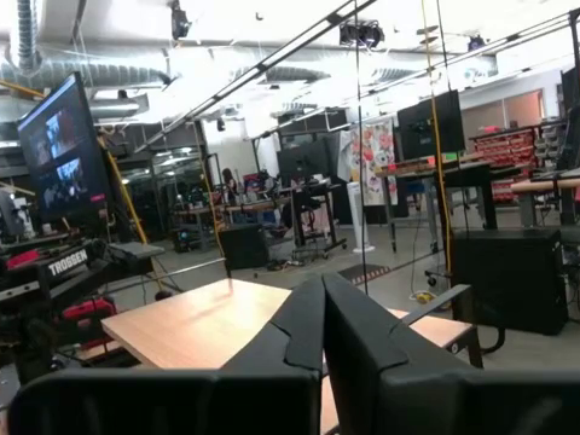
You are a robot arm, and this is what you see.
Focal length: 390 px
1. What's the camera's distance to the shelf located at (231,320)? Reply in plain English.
It's about 0.43 m away.
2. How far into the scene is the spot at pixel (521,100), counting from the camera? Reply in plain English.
Around 5.12 m.
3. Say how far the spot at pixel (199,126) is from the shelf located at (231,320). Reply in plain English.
It's about 5.35 m.
